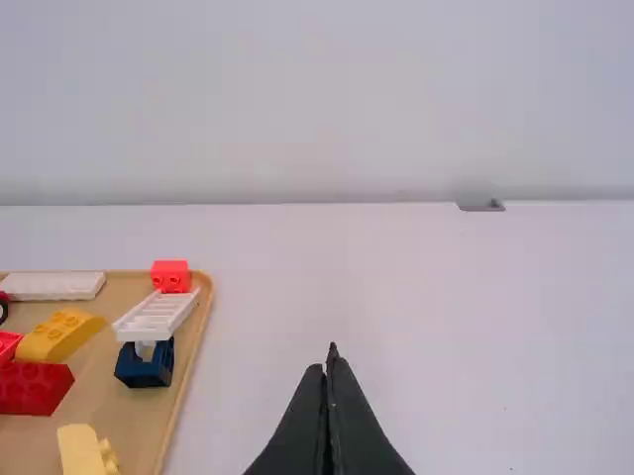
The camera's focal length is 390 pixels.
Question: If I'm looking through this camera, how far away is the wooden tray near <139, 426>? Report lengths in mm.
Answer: 276

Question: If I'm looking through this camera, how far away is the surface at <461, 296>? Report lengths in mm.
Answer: 399

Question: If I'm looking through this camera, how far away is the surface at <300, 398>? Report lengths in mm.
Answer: 71

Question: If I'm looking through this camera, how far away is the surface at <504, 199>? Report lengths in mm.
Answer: 609

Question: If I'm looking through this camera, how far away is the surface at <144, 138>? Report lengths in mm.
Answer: 535

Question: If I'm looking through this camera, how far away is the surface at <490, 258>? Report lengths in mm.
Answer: 455

